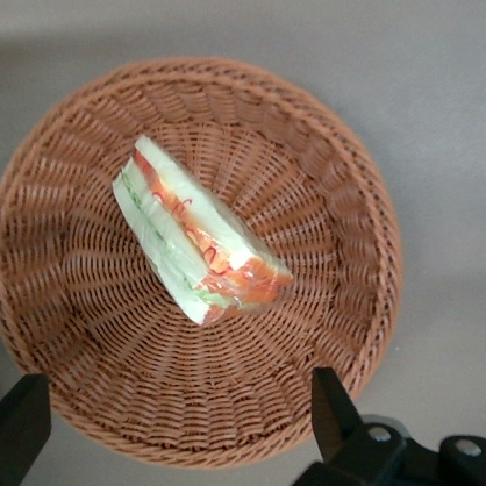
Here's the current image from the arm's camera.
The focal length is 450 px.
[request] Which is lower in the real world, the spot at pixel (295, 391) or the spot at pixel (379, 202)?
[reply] The spot at pixel (295, 391).
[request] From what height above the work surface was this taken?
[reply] 36.0 cm.
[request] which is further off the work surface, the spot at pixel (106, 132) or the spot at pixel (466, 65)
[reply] The spot at pixel (106, 132).
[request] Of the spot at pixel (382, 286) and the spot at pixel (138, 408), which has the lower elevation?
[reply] The spot at pixel (138, 408).
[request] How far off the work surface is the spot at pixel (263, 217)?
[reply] 2.1 cm.
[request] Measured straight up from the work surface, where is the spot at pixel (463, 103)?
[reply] 0.0 cm.
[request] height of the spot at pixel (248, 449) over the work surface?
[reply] 5.8 cm.
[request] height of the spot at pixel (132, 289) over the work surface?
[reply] 1.5 cm.
